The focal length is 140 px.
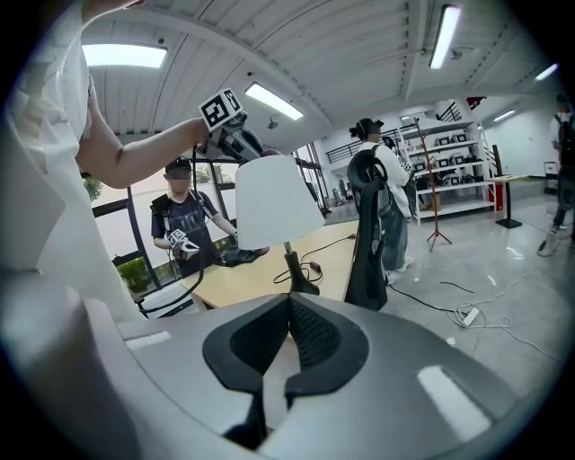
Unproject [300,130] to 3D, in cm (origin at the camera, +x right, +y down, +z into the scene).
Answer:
(28.0, -253.9, 311.9)

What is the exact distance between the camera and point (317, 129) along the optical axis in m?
3.20

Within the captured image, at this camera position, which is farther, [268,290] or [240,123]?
[268,290]

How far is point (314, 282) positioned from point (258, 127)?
330.3 centimetres

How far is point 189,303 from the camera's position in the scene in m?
1.69

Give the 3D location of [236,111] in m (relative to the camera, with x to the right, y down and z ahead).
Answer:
(-0.113, -0.247, 0.227)

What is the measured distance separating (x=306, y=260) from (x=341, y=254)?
0.15 metres

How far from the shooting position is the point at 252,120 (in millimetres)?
2279

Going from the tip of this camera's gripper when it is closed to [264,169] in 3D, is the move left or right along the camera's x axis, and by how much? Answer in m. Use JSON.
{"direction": "left", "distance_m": 0.040}

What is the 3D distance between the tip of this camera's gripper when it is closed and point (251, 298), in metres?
0.37

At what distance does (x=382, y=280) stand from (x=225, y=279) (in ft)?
2.59

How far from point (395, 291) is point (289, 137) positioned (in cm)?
400.0

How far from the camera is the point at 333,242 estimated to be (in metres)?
0.71

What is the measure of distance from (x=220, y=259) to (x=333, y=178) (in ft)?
21.13

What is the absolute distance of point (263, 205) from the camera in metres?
0.23

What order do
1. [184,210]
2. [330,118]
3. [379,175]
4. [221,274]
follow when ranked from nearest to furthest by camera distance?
[379,175]
[221,274]
[184,210]
[330,118]

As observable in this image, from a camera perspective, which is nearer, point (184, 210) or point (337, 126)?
point (184, 210)

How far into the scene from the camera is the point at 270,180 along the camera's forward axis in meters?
0.24

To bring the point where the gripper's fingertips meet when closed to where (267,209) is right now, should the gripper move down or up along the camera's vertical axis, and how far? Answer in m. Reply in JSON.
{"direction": "up", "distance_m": 0.084}

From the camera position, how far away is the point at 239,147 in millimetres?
272

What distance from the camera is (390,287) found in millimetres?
1100

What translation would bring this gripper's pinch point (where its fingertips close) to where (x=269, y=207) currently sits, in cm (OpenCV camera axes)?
(-2.9, -8.8, 12.7)

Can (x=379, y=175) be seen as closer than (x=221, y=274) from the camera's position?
Yes

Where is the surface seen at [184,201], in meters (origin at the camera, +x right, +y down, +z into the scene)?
(-0.729, -0.177, 0.793)

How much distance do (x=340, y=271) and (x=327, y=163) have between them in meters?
6.90

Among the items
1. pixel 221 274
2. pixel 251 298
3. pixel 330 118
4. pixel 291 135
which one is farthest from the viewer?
pixel 291 135

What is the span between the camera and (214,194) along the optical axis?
2635 millimetres
